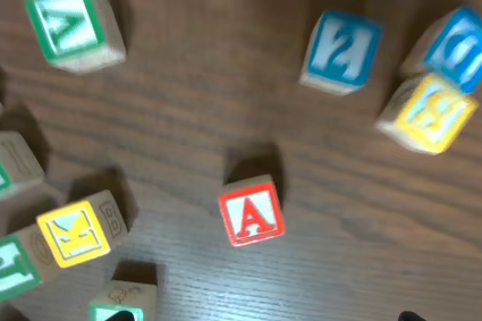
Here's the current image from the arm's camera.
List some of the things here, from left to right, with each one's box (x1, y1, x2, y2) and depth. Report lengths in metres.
- green letter block: [26, 0, 126, 74]; 0.171 m
- yellow letter block: [36, 191, 128, 268]; 0.191 m
- red letter block: [219, 176, 285, 246]; 0.190 m
- blue letter block: [301, 10, 382, 94]; 0.175 m
- yellow letter block: [377, 74, 477, 154]; 0.182 m

